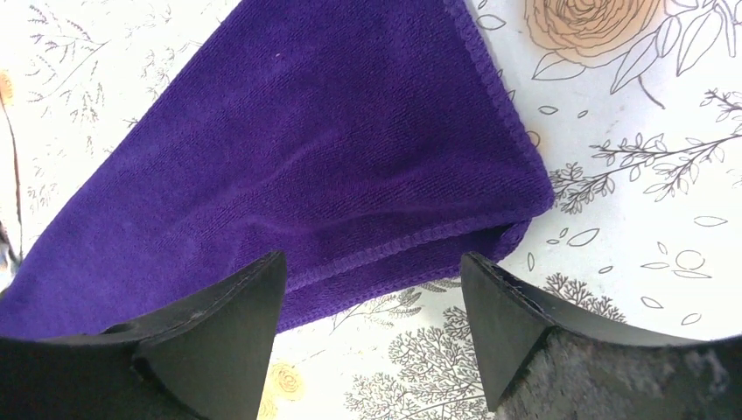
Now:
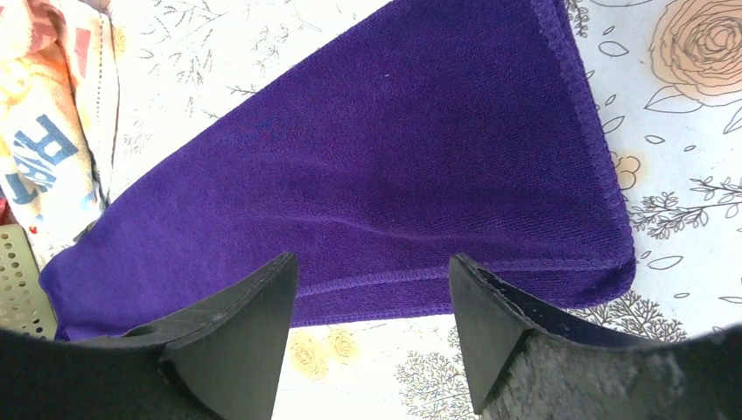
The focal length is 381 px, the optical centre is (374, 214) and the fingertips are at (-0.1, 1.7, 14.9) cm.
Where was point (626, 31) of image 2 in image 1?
[499, 2]
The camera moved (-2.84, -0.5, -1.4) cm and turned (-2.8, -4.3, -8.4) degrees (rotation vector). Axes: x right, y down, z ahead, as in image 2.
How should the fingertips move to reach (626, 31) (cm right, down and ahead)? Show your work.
Same point in image 1: (499, 2)
Lens distortion: small
With the camera's turn undone = (499, 2) rotated by (2.8, 4.3, 8.4) degrees = (569, -6)
Disparity in x = 569 - 626 = -57 px
Pixels from centre = 569 - 374 = 195 px
Depth = (focal length * move right - pixels from centre * move ahead) / disparity = (381 * (-2.84) - 195 * (-1.4)) / (-57) = (-1082.04 - (-273)) / (-57) = -809.04 / (-57) = 14.2 cm
Right of the camera: about 9.6 cm
Down from the camera: about -6.9 cm
Offset = (right, down, depth) - fingertips = (9.6, -6.9, 14.2) - (-0.1, 1.7, 14.9) = (9.7, -8.6, -0.7) cm
Between the fingers? no
